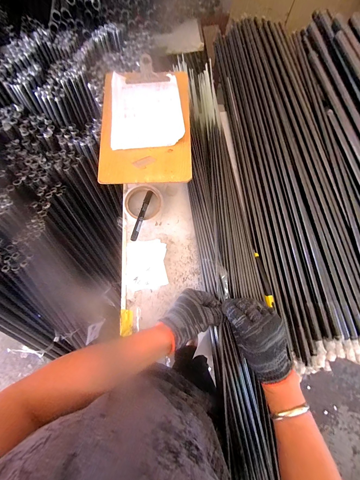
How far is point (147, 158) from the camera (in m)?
0.446
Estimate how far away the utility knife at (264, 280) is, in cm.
45.1
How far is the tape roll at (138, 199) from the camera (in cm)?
52.1
